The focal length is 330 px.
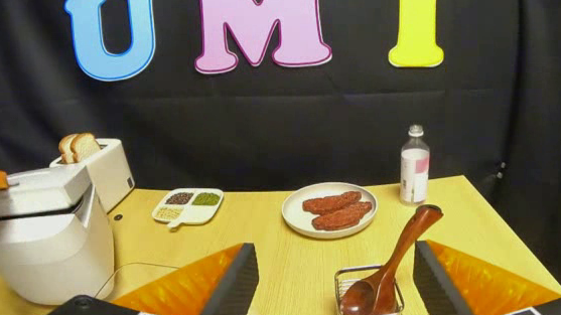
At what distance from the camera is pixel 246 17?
0.74m

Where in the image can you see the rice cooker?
[42,233]

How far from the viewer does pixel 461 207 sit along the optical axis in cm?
59.9

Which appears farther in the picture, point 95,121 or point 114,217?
point 95,121

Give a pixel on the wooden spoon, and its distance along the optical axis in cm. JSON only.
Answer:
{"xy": [392, 268], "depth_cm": 34.4}

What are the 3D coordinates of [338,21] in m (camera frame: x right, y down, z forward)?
(0.139, -0.381, 0.731)

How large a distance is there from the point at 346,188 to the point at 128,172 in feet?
1.93

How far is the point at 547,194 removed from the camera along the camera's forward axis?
0.71m

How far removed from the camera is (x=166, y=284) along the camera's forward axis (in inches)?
4.46

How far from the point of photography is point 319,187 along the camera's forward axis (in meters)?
0.75

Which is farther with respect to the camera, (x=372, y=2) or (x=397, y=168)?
(x=397, y=168)

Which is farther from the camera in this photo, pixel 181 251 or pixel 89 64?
pixel 89 64

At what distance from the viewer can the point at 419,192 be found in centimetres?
63.2

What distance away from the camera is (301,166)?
2.952 ft

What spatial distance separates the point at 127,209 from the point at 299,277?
0.49m

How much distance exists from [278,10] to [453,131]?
2.041ft

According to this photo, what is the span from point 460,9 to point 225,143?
0.78 metres

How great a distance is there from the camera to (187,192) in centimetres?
81.5

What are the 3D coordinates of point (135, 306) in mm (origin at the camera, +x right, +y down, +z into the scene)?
(-53, 62, 95)
